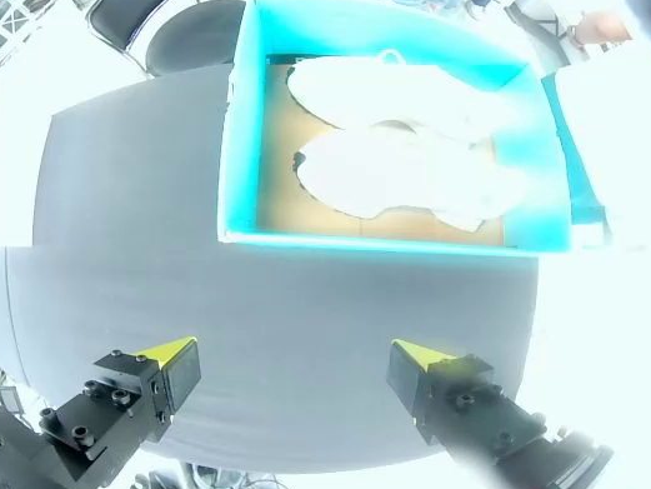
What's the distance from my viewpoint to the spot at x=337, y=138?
approx. 29.8 cm
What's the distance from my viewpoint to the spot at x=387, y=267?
approx. 35.7 cm
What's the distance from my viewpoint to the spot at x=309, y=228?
approx. 34.0 cm
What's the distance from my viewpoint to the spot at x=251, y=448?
approx. 33.6 cm
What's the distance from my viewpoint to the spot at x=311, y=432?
approx. 34.7 cm
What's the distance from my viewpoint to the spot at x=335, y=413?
approx. 35.1 cm
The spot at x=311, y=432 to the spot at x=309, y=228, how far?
approx. 32.3 cm
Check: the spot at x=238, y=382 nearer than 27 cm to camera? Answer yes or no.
no
